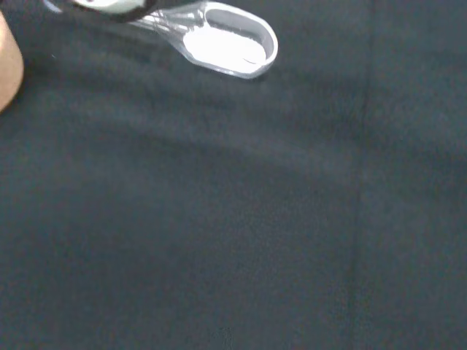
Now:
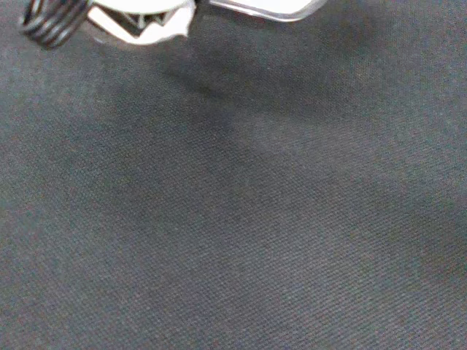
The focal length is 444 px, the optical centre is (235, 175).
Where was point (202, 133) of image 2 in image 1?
[199, 140]
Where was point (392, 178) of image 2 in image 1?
[294, 163]
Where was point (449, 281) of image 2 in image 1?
[315, 213]
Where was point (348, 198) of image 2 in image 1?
[270, 173]
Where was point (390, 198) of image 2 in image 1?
[291, 173]
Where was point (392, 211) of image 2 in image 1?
[292, 179]
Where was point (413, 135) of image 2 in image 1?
[309, 140]
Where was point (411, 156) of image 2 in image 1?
[306, 152]
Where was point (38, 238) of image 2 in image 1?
[123, 190]
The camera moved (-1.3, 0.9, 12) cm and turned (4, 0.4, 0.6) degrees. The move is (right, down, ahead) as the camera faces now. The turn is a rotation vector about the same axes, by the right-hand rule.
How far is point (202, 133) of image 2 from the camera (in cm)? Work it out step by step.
Match in image 1: (199, 140)
Lens distortion: small
Corrected for the turn = (199, 140) rotated by (-4, -0.4, -0.6) degrees = (196, 171)
Shift in y = 171 - 133 = 38 px
Pixels from centre = 171 - 175 = -4 px
Depth = (focal length * move down - pixels from centre * move ahead) / shift = (444 * 0.9 - (-4) * 12) / 38 = (399.6 - (-48)) / 38 = 447.6 / 38 = 11.8 cm
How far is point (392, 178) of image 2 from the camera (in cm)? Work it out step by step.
Match in image 1: (294, 163)
Lens distortion: small
Corrected for the turn = (294, 163) rotated by (-4, -0.4, -0.6) degrees = (291, 193)
Shift in x = 291 - 392 = -101 px
Pixels from centre = 291 - 235 = 56 px
Depth = (focal length * move right - pixels from centre * move ahead) / shift = (444 * (-1.3) - 56 * 12) / (-101) = (-577.2 - 672) / (-101) = -1249.2 / (-101) = 12.4 cm
